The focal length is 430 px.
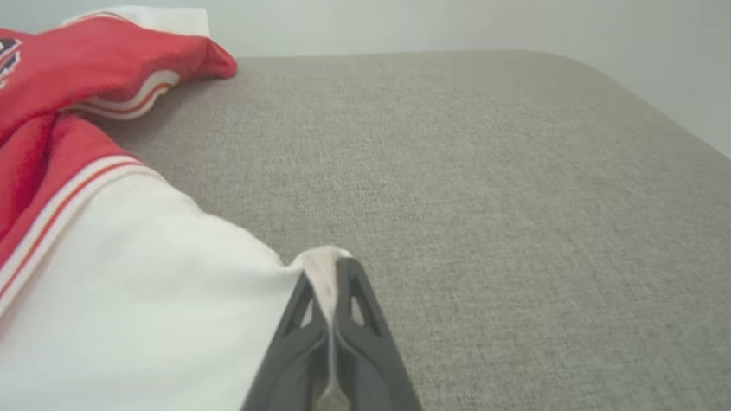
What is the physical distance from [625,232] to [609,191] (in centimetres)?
3.3

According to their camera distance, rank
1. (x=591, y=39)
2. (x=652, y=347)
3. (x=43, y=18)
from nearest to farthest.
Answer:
1. (x=652, y=347)
2. (x=43, y=18)
3. (x=591, y=39)

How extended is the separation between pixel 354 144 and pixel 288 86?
0.307ft

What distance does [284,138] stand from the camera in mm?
243

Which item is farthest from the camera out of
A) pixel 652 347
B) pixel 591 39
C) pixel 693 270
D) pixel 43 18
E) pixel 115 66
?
pixel 591 39

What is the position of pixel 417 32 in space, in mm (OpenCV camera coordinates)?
(63, -211, 558)

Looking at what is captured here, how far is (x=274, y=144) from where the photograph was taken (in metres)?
0.24

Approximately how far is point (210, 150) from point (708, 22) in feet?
2.32

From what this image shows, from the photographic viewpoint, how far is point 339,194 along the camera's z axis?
0.20m

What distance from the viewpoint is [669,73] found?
0.65 m

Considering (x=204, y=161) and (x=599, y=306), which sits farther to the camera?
(x=204, y=161)

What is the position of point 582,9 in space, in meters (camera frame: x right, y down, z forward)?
(0.275, -0.246, 0.580)

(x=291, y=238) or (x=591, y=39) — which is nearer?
(x=291, y=238)

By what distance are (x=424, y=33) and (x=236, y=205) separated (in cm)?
44.3

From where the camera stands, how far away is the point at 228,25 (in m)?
0.52

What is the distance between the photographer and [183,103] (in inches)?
10.82

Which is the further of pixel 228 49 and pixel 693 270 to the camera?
pixel 228 49

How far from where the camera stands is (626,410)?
131mm

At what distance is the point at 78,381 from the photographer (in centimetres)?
11.1

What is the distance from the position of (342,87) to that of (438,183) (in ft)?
0.42

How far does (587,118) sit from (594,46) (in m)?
0.38

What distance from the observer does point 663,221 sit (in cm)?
21.1

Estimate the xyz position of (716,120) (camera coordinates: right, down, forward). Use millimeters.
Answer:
(566, -136, 715)
